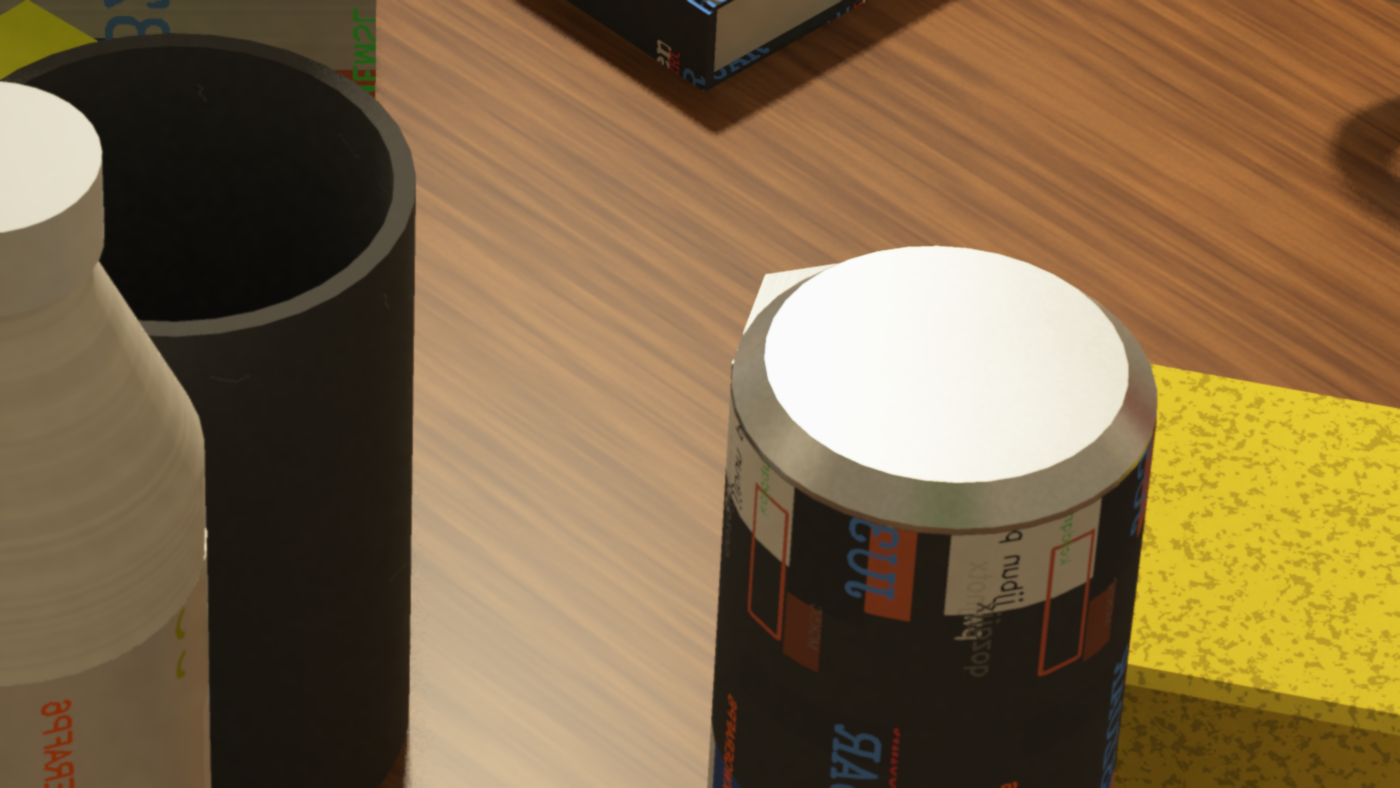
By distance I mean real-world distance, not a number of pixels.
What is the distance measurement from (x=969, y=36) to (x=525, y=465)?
13.5 cm

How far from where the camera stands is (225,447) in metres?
0.800

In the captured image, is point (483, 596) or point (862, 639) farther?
point (483, 596)

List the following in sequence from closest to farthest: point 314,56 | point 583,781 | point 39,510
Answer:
point 39,510 < point 583,781 < point 314,56

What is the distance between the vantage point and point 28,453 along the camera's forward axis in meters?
0.728

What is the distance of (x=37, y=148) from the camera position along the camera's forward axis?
0.723 metres

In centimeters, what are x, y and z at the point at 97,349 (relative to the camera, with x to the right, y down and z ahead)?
(-7.4, -0.5, 73.2)

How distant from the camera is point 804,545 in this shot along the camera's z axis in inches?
28.63

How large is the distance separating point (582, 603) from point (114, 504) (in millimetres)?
170

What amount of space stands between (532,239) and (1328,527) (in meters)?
0.165

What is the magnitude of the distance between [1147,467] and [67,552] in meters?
0.134

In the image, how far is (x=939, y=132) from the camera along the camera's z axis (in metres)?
0.987

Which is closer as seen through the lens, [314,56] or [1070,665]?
[1070,665]

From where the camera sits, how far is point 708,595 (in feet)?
2.948

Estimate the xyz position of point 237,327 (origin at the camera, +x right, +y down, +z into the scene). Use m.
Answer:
(-0.061, -0.009, 0.788)

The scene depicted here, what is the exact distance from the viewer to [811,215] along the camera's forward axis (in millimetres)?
969

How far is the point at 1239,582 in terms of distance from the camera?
845 millimetres

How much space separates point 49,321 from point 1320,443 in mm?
223

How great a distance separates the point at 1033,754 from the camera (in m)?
0.746

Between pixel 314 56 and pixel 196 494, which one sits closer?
pixel 196 494

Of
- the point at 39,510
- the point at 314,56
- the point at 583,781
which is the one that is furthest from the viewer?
the point at 314,56

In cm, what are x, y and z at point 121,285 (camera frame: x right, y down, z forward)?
(-8.4, -1.6, 86.0)

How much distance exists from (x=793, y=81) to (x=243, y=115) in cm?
17.6
